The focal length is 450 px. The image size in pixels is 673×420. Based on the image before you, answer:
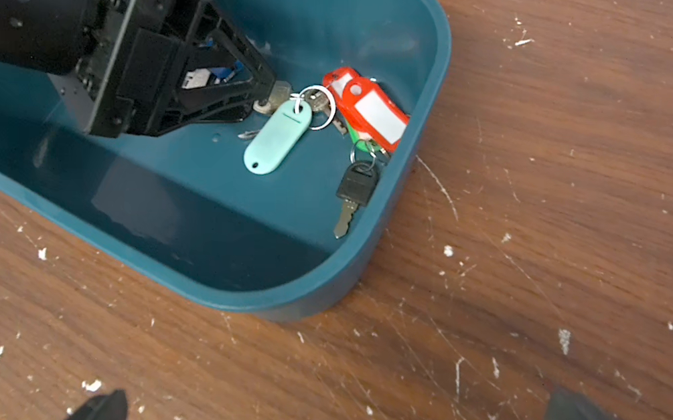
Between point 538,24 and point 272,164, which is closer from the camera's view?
point 272,164

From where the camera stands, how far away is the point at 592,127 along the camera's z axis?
246 millimetres

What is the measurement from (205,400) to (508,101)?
21.5 cm

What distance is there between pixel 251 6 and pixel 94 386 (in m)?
0.21

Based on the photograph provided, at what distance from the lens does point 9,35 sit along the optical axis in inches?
6.07

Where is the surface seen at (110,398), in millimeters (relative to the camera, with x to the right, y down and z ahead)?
(-45, 34, 90)

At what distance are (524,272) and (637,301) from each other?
0.05 m

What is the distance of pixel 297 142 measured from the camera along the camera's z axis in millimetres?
261

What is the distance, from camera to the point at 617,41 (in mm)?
270

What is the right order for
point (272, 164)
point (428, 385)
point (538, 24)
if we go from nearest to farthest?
1. point (428, 385)
2. point (272, 164)
3. point (538, 24)

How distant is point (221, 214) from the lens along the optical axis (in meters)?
0.25

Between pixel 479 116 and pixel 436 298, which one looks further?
pixel 479 116

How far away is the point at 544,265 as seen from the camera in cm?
21.8

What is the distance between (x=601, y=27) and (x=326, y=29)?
168mm

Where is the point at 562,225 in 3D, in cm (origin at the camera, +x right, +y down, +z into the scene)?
(10.8, 0.5, 22.5)

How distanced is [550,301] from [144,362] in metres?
0.19

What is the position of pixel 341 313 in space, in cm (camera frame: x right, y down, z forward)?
(0.2, 4.4, 21.9)

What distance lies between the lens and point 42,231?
10.12 inches

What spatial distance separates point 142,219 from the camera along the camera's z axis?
251mm

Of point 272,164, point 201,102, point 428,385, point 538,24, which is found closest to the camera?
point 428,385

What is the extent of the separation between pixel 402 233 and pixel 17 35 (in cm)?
18.3

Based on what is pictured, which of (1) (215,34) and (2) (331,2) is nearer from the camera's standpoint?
(1) (215,34)

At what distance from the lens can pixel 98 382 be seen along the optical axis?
217mm
